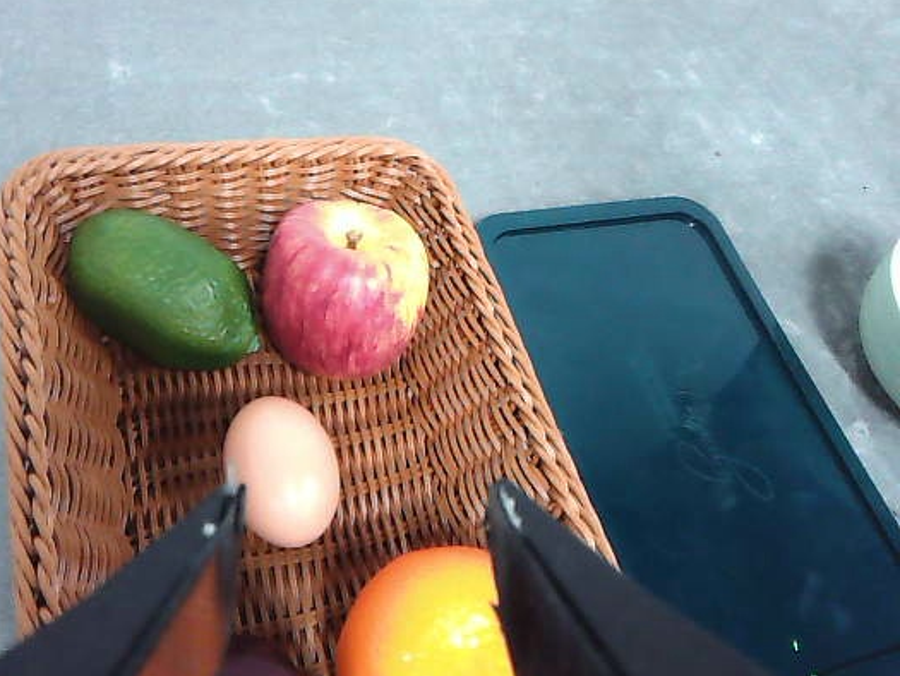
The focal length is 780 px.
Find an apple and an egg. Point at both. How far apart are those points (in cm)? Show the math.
Apple: pixel (345, 268), depth ~ 30.2 cm
Egg: pixel (276, 452), depth ~ 29.1 cm
Gap across the image ~ 7.4 cm
Depth gap = 30.2 - 29.1 = 1.1 cm
Straight-line distance = sqrt(gap across the image**2 + depth gap**2) = sqrt(7.4**2 + 1.1**2) = 7.5 cm
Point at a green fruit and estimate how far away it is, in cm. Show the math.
Position in the image: (158, 289)
Opposite edges: (74, 237), (257, 347)
Span in pixels = sqrt((257 - 74)**2 + (347 - 237)**2) = 214 px
True span ~ 8.5 cm
Depth = focal length * true span / span in pixels = 780 * 8.5 / 214 = 31.0 cm
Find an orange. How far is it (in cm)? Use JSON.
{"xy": [422, 652], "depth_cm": 24.6}
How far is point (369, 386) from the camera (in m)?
0.358
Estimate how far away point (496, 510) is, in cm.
11.7
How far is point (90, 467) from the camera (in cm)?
28.7
